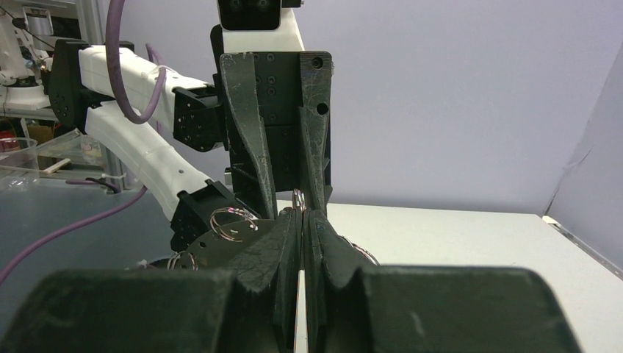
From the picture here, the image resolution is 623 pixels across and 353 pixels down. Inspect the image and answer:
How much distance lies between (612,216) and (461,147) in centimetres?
32.8

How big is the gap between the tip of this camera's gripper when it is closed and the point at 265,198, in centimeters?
3.5

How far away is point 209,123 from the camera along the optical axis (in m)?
0.330

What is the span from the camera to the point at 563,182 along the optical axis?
0.771 metres

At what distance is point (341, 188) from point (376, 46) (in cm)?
31.7

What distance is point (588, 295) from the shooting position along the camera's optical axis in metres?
0.538

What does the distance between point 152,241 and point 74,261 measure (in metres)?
0.113

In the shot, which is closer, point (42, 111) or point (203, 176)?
point (203, 176)

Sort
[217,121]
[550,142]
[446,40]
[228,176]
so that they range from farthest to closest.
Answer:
[550,142]
[446,40]
[217,121]
[228,176]

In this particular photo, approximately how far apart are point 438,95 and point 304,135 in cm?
57.0

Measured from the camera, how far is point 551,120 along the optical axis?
707 mm

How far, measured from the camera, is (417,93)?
66.8cm

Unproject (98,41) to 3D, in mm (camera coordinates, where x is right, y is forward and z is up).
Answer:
(-391, 586, 250)

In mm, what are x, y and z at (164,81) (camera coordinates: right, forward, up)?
(-166, 364, 108)

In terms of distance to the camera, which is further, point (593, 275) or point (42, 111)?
point (42, 111)

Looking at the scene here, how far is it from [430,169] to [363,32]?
1.126 feet

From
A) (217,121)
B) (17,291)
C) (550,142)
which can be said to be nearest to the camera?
(217,121)

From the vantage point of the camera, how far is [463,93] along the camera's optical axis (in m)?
0.674

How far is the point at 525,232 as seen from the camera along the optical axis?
2.319 ft

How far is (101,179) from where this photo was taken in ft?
2.290

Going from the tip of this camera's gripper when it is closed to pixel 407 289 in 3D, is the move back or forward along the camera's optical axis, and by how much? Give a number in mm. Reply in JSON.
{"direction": "back", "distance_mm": 117}

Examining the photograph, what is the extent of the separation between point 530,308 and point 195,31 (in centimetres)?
68.3

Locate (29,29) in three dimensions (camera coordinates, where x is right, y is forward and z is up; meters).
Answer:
(-0.623, 0.701, 0.325)

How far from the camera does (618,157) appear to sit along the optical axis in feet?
2.122

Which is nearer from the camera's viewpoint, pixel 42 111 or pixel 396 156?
pixel 396 156

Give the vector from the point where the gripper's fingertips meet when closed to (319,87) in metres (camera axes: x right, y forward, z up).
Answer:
(0.010, 0.062, 0.077)

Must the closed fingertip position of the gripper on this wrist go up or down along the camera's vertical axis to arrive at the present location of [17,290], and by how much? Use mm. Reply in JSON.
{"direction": "down", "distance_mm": 141}
